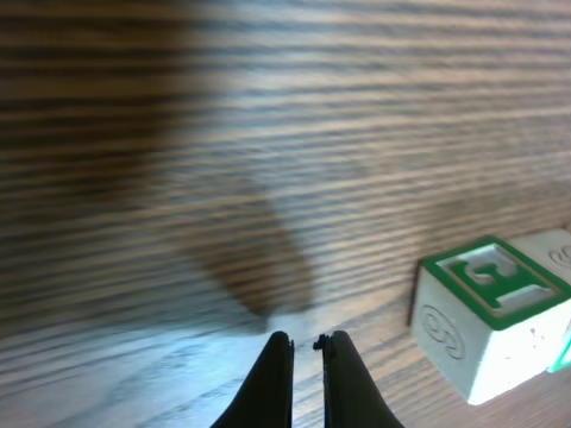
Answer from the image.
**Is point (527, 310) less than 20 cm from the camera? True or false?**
true

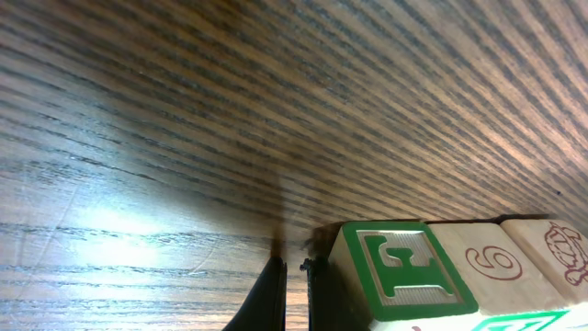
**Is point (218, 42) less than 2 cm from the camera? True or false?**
false

